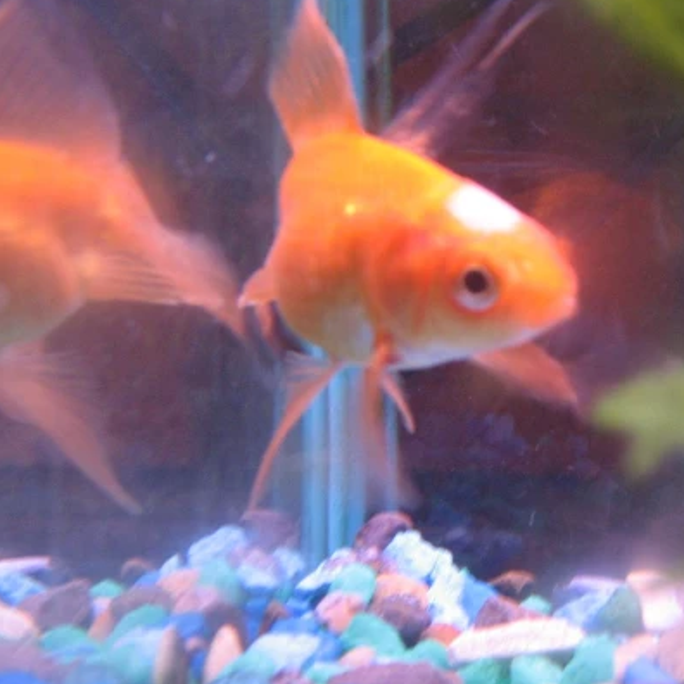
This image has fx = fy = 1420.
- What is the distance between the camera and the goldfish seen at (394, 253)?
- 6.8 in
